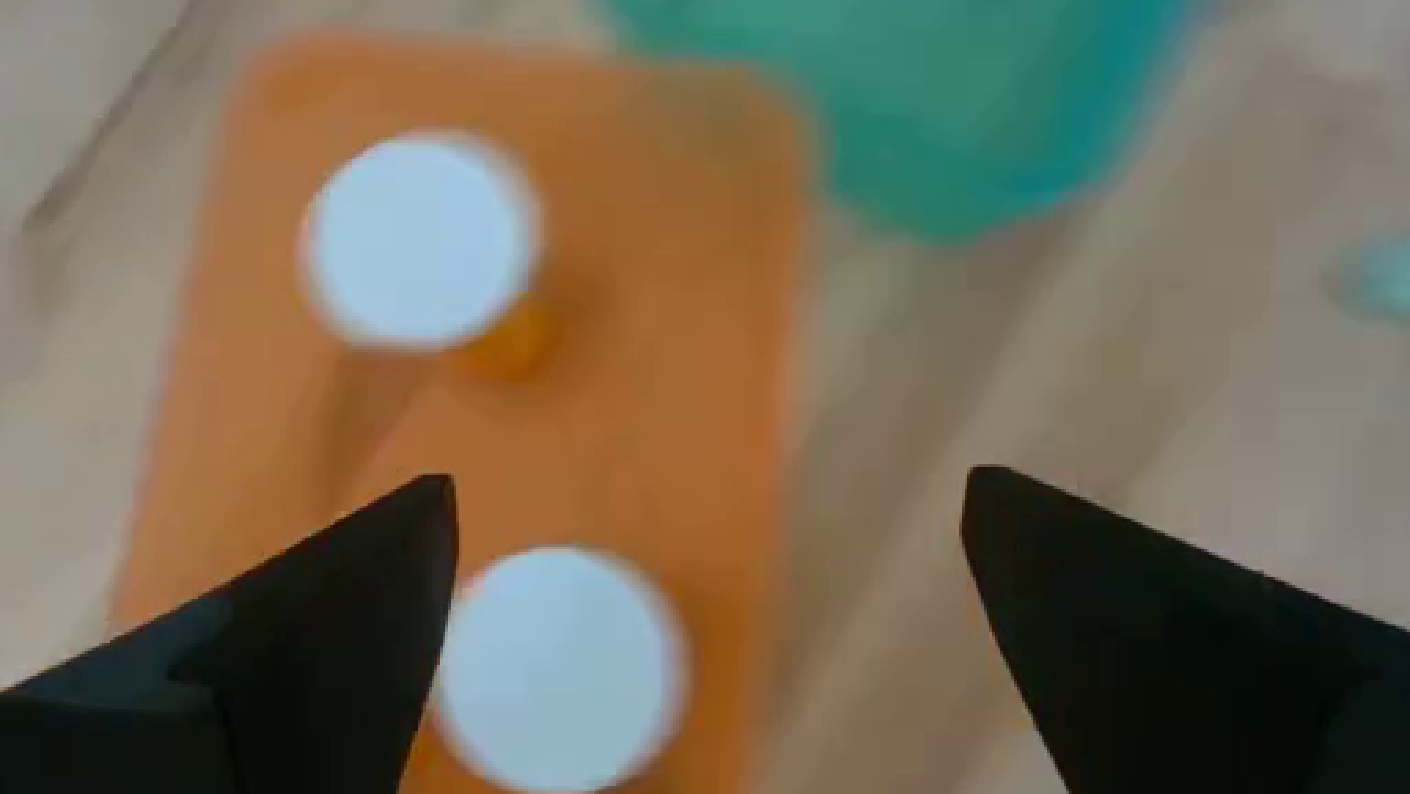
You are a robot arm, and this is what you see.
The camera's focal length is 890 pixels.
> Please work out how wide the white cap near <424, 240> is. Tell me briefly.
The real-world width of the white cap near <424, 240> is close to 4.7 cm.
